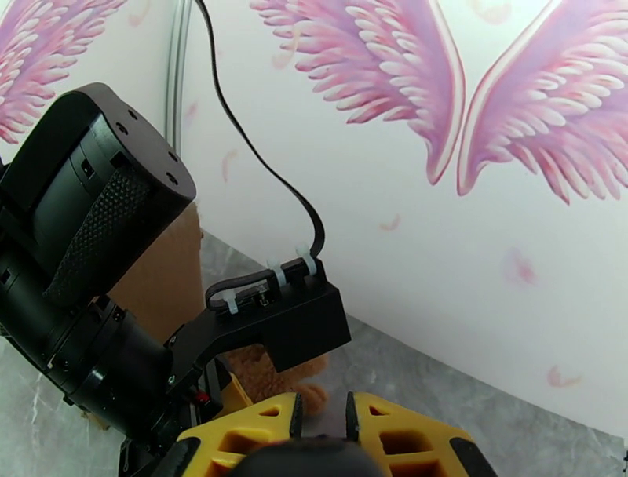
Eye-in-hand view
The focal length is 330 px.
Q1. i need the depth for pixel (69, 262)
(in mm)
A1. ~88 mm

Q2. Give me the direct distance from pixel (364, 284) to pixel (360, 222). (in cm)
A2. ~10.3 cm

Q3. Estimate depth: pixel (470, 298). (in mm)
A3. ~432 mm

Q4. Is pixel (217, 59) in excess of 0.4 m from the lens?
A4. yep

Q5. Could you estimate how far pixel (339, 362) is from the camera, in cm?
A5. ~46.9 cm

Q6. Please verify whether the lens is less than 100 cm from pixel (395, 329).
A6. yep

